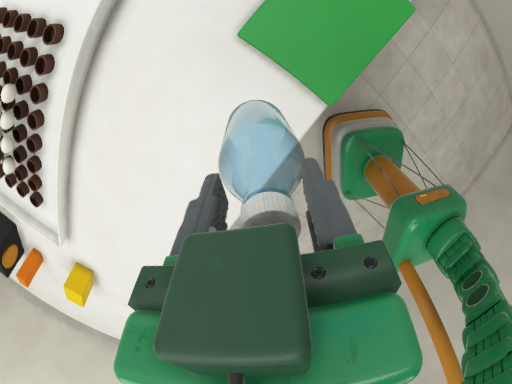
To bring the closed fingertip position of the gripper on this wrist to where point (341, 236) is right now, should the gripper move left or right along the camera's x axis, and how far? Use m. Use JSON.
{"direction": "right", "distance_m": 0.031}

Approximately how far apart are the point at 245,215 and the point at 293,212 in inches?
0.95

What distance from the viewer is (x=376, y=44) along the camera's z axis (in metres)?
0.281

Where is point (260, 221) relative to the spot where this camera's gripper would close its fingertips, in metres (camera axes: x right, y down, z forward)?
(-0.003, 0.022, -0.051)

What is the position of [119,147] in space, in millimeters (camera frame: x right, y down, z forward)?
(-277, -90, 385)

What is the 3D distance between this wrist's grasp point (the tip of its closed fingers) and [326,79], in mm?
267

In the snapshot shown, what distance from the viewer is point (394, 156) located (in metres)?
1.029

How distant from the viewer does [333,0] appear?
9.55 inches

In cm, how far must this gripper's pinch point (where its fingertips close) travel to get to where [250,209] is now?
5.0

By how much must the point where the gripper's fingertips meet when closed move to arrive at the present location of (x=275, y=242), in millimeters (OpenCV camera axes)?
(0, 19, -107)

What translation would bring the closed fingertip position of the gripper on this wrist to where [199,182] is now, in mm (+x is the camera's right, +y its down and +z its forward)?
(-120, -12, 283)

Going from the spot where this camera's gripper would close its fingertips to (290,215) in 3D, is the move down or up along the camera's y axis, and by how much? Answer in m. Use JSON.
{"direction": "down", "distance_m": 0.019}

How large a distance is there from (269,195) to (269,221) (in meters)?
0.014

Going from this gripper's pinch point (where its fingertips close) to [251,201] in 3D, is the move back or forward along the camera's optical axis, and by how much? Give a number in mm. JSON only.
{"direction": "back", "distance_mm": 42}

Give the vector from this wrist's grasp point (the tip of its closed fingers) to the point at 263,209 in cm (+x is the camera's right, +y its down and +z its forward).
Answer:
(-0.1, 1.5, -5.3)

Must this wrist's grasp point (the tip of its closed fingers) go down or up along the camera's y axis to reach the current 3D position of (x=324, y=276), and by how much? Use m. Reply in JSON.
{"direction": "down", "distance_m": 0.033}

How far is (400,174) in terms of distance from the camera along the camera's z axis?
0.836 m

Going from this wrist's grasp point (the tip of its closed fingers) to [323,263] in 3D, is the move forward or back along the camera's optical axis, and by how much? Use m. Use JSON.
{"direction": "back", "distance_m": 0.091}

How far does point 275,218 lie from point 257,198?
0.048 feet

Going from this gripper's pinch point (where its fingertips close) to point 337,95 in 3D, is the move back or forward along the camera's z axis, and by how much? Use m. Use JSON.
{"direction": "forward", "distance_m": 0.179}
